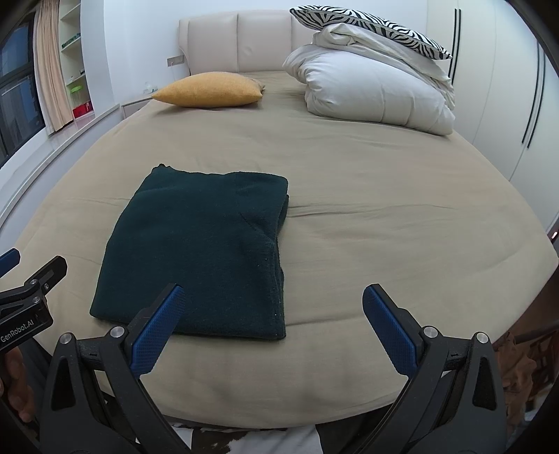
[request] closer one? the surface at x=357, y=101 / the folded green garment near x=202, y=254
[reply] folded green garment near x=202, y=254
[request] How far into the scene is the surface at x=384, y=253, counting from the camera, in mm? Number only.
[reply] 271
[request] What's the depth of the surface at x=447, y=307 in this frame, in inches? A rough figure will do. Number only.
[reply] 8
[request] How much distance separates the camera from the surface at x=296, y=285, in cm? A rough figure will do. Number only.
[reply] 24
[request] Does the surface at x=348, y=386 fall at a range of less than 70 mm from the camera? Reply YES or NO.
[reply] NO
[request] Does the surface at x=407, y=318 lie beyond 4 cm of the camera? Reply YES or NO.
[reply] YES
